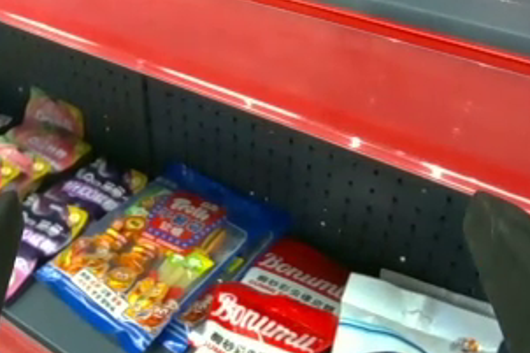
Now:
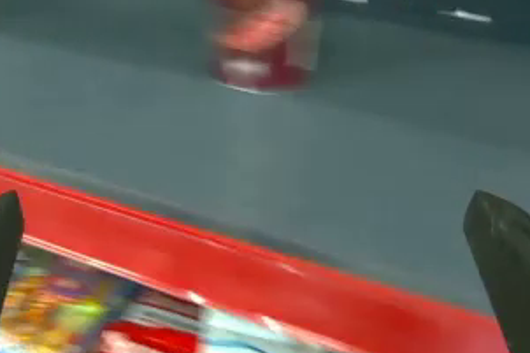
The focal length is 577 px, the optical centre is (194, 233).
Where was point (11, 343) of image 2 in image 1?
[100, 288]
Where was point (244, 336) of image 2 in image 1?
[390, 322]
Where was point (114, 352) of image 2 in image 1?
[222, 316]
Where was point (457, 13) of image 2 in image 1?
out of view
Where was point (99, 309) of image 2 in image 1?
[204, 264]
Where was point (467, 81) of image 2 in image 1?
out of view
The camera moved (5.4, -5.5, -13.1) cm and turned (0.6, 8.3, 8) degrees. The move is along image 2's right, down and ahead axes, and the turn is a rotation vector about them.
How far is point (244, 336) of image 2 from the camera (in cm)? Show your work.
In image 1: (390, 322)
Lens distortion: small
Without the rotation = (390, 322) rotated by (-0.6, -8.3, -8) degrees = (311, 303)
Disparity in x = 311 − 244 = 67 px
Pixels from centre = 311 − 194 = 117 px
Depth = (focal length × move right − pixels from centre × move ahead) / disparity = (577 × 5.4 − 117 × (-13.1)) / 67 = (3115.8 − (-1532.7)) / 67 = 4648.5 / 67 = 69.4 cm
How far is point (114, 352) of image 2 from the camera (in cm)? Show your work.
In image 1: (222, 316)
Lens distortion: small
Without the rotation = (222, 316) rotated by (-0.6, -8.3, -8) degrees = (150, 323)
Disparity in x = 150 − 114 = 36 px
Pixels from centre = 150 − 194 = -44 px
Depth = (focal length × move right − pixels from centre × move ahead) / disparity = (577 × 5.4 − (-44) × (-13.1)) / 36 = (3115.8 − 576.4) / 36 = 2539.4 / 36 = 70.5 cm
